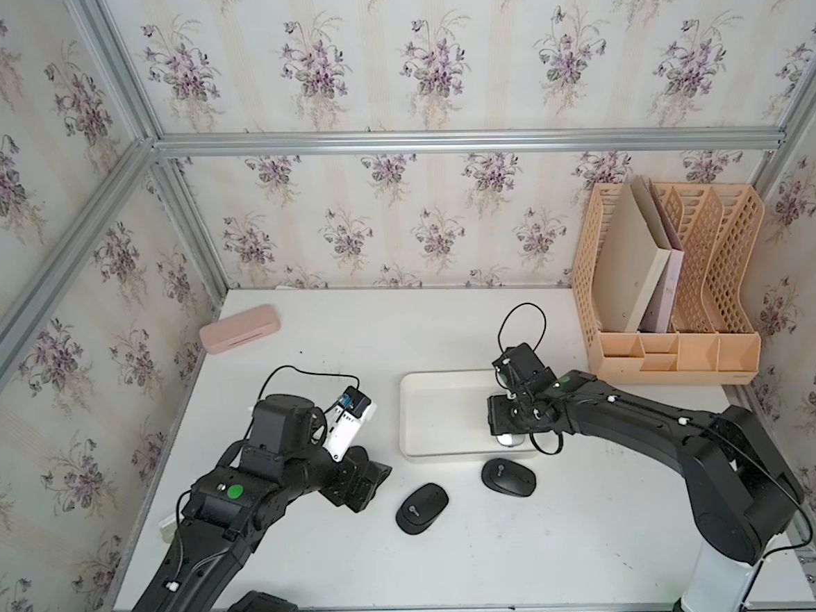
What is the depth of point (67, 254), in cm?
72.9
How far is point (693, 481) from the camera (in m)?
0.50
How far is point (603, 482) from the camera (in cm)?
91.8
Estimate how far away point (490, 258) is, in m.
1.22
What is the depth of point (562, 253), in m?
1.20
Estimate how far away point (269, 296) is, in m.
1.25
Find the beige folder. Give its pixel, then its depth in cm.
(632, 248), 100.3 cm
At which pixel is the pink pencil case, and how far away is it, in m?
(228, 331), 1.115 m
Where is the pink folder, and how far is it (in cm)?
(659, 317), 100.3 cm
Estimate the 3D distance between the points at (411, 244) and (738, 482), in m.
0.84
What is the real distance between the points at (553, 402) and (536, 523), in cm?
32.2
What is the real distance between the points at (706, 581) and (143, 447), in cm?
94.9
